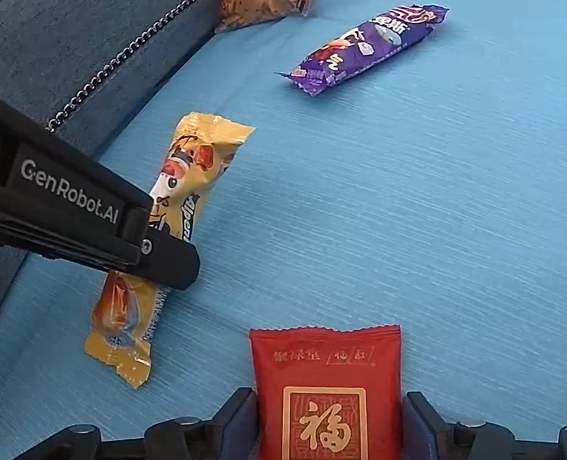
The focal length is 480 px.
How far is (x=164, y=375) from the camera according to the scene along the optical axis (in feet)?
0.608

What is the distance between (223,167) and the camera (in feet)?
0.664

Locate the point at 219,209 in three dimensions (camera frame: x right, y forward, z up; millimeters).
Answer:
(-31, 232, 10)

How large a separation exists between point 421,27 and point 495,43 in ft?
0.172

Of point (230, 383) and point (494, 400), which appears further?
point (230, 383)

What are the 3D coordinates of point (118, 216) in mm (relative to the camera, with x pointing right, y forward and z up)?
(-39, 108, 4)

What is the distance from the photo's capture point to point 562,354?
0.161 metres

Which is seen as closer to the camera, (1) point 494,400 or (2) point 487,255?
(1) point 494,400

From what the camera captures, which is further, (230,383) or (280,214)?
(280,214)

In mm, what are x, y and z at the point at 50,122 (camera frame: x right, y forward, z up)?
(-132, 243, 63)

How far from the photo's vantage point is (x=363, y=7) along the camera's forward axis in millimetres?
325

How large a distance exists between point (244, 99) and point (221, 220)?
0.092 m

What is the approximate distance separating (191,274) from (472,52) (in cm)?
22.5

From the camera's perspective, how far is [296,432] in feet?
0.408

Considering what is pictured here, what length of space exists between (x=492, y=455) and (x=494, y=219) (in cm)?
14.9

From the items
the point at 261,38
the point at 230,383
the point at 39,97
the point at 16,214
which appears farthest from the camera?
the point at 261,38

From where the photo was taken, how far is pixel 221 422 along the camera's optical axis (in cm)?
10.2

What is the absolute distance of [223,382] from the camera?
0.179 meters

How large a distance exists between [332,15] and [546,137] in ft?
0.583

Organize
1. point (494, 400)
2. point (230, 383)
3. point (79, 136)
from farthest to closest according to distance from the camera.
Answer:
point (79, 136) → point (230, 383) → point (494, 400)

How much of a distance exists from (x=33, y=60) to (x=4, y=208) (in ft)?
0.610

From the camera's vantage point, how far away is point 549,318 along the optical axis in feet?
0.560

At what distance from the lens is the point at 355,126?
9.83 inches
